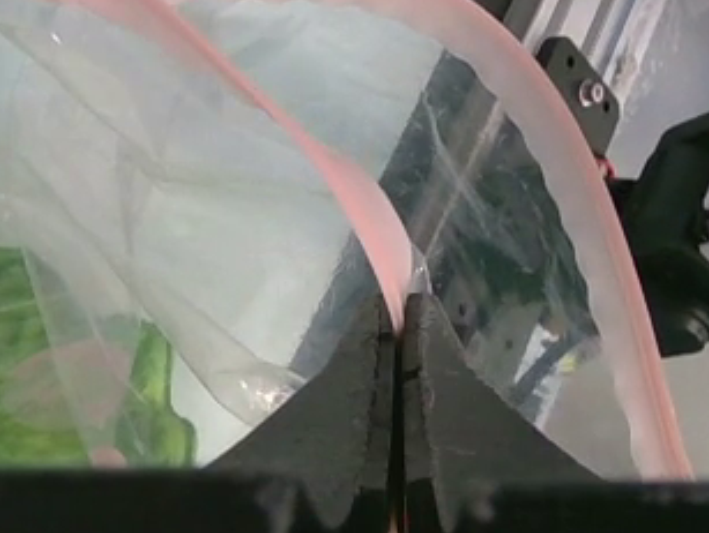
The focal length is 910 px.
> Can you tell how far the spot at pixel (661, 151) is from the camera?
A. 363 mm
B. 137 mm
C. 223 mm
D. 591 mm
A
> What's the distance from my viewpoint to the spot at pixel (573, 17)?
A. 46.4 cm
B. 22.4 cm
A
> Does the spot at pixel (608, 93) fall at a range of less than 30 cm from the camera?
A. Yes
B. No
B
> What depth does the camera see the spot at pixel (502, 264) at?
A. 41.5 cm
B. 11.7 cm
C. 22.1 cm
A
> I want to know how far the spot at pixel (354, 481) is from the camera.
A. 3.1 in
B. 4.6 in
A
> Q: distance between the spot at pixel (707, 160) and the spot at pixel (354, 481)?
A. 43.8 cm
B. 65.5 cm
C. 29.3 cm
C
